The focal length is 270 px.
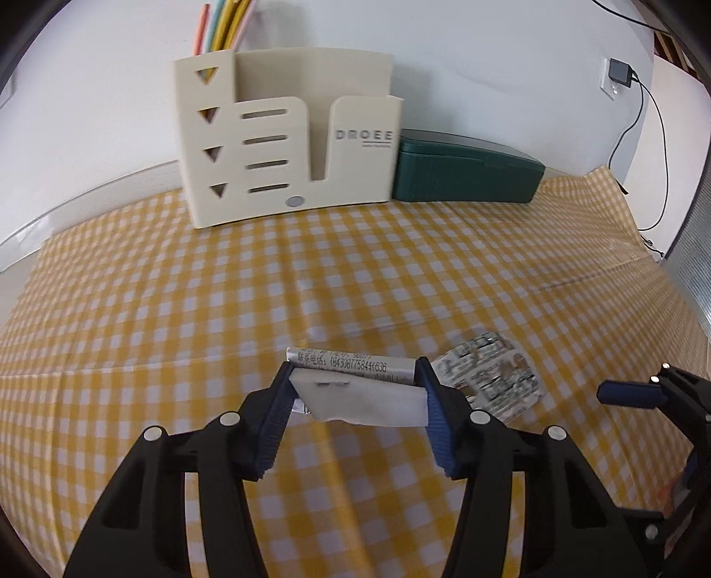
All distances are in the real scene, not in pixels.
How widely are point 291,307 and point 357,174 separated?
149 millimetres

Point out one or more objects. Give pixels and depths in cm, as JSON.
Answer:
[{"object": "dark green box", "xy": [467, 171], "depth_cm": 28.0}, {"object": "cream desk organizer", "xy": [289, 147], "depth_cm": 20.5}, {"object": "yellow checked tablecloth", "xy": [310, 276], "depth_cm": 19.4}, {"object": "silver pill sheet", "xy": [489, 378], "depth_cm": 13.2}, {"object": "folded white paper scrap", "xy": [360, 398], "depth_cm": 9.6}]

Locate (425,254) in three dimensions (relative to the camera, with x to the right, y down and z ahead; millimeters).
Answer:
(61, -33, 224)

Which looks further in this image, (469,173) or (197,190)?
(469,173)

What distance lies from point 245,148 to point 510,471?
25.2cm

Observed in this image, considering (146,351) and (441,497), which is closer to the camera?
(441,497)

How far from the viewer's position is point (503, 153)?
0.282 metres

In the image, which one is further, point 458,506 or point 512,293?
point 512,293

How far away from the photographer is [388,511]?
0.091 meters

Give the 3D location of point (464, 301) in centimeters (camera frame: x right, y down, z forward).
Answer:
(8.1, 0.6, 18.8)

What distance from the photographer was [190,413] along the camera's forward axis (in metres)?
0.114

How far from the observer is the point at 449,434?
0.222 ft

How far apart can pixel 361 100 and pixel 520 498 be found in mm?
298

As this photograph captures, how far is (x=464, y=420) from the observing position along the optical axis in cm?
7.2

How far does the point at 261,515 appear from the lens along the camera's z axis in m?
0.085

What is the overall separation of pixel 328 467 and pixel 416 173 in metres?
0.271

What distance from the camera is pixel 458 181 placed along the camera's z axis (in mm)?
286

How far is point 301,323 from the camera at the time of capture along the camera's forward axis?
0.539 feet
